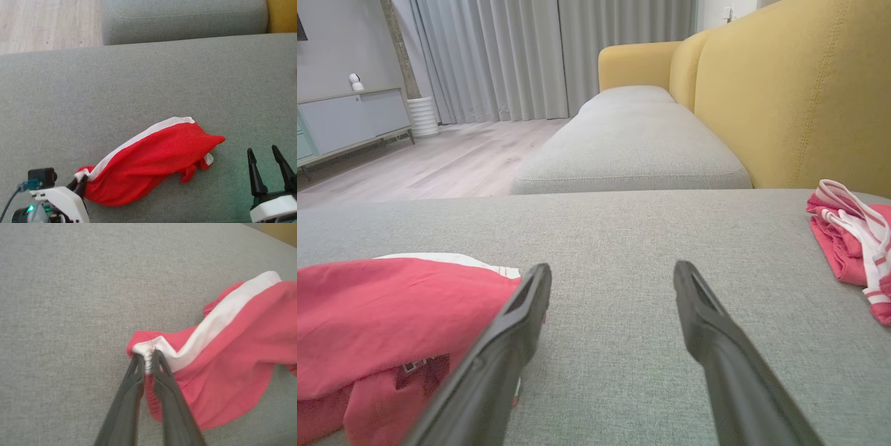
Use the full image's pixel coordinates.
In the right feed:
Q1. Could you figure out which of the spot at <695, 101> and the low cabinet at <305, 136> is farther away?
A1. The low cabinet at <305, 136>.

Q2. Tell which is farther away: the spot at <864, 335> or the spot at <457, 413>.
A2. The spot at <864, 335>.

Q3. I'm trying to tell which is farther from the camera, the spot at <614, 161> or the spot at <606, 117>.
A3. The spot at <606, 117>.

